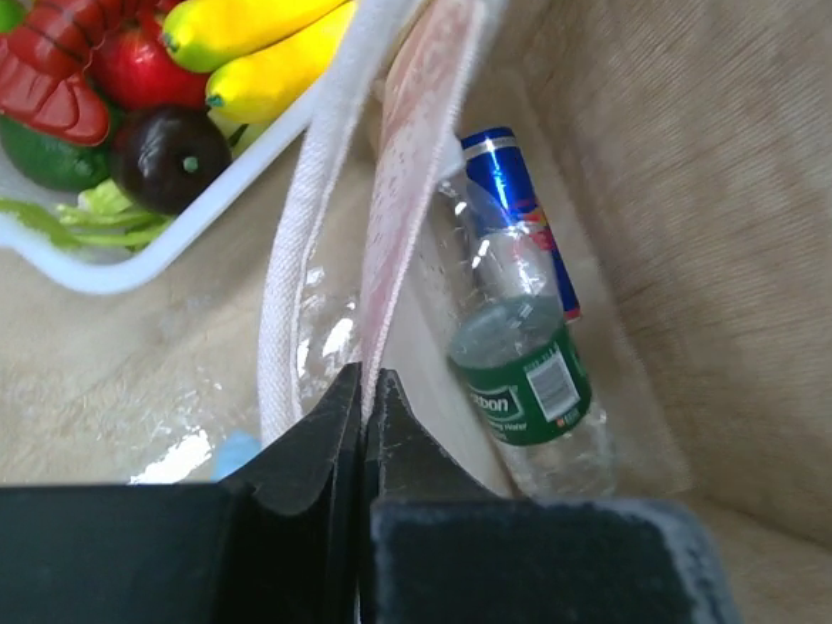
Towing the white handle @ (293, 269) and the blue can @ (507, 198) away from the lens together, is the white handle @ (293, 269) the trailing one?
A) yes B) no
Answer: A) yes
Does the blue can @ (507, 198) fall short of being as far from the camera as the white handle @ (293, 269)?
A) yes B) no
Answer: B) no
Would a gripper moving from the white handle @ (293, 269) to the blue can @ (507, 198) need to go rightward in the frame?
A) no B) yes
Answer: B) yes
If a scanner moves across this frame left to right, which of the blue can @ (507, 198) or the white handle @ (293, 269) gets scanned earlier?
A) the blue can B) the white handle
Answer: B) the white handle
